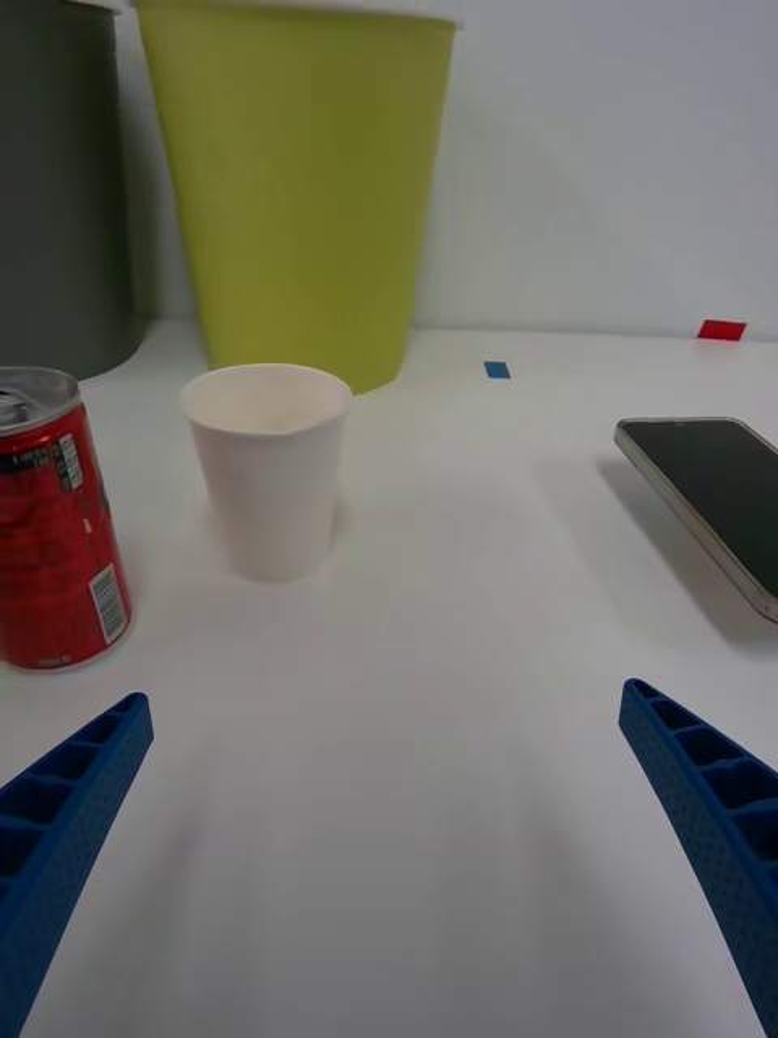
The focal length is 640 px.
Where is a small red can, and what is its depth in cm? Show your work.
Pixel: (64, 581)
Opposite edges: (65, 375), (65, 665)
Size in the image = 665 − 375 = 290 px
True size ≈ 10.8 cm
Depth = focal length × true size ÷ size in the image = 640 × 10.8 ÷ 290 = 23.8 cm
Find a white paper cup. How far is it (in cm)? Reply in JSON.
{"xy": [271, 456], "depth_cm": 24.8}
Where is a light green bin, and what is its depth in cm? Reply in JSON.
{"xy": [303, 179], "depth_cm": 37.5}
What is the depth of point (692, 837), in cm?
10.8
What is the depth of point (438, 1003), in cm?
16.3
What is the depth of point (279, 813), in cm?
20.3
